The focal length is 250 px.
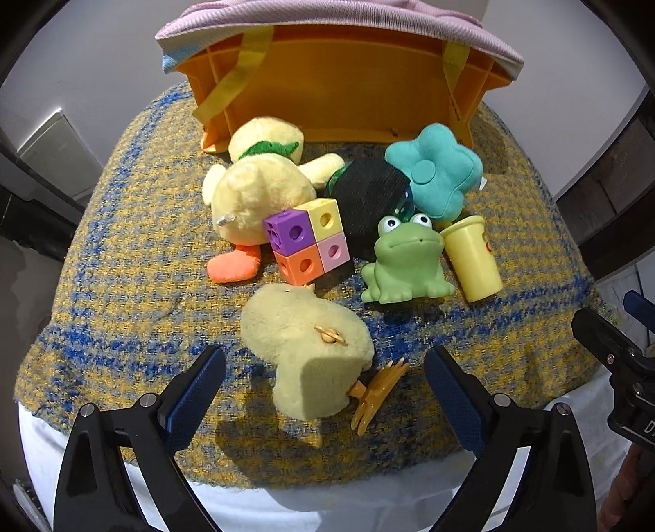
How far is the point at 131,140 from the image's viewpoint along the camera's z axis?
8.62 inches

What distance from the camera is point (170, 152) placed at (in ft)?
0.680

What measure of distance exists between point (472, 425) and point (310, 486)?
117 millimetres

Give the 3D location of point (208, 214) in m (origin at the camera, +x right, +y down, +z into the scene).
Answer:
(-0.094, -0.047, 0.180)

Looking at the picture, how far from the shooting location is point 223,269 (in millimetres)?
156

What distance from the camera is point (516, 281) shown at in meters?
0.173

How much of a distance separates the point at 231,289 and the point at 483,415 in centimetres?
15.7

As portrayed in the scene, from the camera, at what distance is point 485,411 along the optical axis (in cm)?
6.1

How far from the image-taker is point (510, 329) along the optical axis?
0.159 meters

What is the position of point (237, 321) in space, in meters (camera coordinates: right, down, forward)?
(-0.058, 0.031, 0.155)

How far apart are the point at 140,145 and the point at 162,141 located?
1.60 inches

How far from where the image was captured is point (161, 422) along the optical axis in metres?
0.061

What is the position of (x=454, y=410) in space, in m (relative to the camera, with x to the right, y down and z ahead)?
(0.050, 0.053, 0.077)

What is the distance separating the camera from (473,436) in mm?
60

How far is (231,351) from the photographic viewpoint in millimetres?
148

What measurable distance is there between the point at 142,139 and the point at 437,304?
369mm
